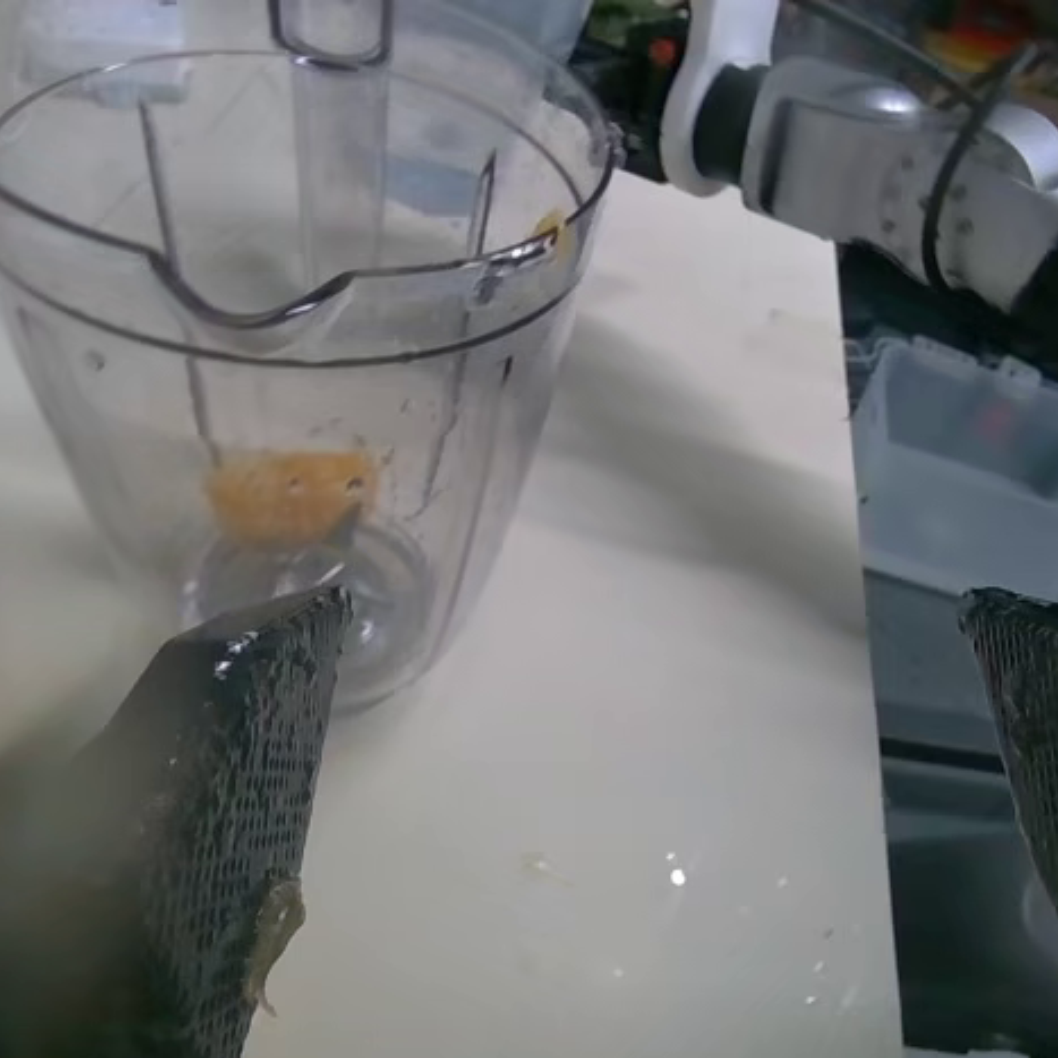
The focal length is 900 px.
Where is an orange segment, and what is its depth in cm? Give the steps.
Location: (275, 499)
Opposite edges: (209, 499), (374, 499)
Apparent size = 374 - 209 = 165 px
Actual size ≈ 3.2 cm
Depth = focal length · actual size / apparent size = 900 · 3.2 / 165 = 17.5 cm
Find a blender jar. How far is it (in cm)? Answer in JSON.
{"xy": [229, 384], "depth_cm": 14.2}
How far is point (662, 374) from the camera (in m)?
0.432
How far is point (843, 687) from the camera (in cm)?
32.8
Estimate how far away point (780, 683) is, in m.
0.324
